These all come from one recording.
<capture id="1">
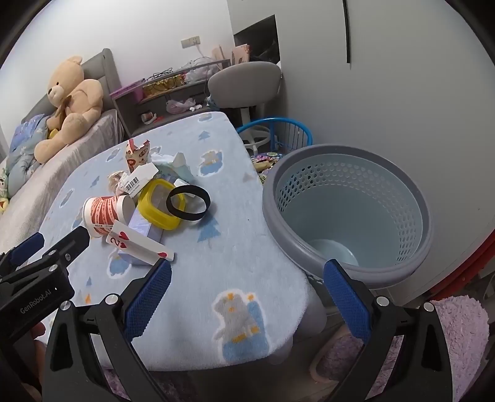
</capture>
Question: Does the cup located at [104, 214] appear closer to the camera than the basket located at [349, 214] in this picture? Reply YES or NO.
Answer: YES.

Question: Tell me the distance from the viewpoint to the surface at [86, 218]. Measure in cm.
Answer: 21.9 cm.

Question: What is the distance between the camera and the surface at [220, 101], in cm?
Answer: 81.6 cm.

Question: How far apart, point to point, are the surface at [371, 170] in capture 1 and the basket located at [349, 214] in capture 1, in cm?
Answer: 11.8 cm.

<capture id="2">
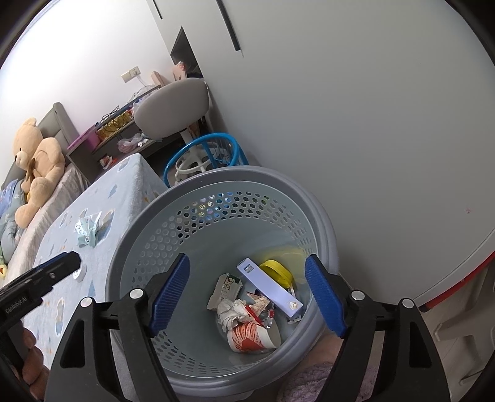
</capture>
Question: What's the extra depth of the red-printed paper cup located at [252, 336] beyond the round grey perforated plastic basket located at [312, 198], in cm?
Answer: 9.0 cm.

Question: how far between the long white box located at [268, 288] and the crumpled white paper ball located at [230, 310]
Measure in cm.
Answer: 8.3 cm.

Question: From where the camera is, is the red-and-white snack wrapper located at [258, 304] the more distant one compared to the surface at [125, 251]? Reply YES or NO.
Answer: YES.

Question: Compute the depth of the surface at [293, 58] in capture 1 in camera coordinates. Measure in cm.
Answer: 61.2 cm.

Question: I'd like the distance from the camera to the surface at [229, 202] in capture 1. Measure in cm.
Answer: 28.0 cm.

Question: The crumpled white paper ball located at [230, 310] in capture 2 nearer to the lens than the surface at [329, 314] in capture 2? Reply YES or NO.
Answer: NO.

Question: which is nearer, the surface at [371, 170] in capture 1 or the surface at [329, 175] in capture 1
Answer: The surface at [371, 170] in capture 1.

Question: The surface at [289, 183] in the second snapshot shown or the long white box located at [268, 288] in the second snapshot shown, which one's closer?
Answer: The surface at [289, 183] in the second snapshot shown.

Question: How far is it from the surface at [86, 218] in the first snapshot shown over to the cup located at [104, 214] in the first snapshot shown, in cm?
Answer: 3.8 cm.

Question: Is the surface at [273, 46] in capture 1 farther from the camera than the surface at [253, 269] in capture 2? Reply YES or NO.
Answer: YES.

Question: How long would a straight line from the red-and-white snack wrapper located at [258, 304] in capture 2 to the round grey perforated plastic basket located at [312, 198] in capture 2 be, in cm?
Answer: 19.5 cm.

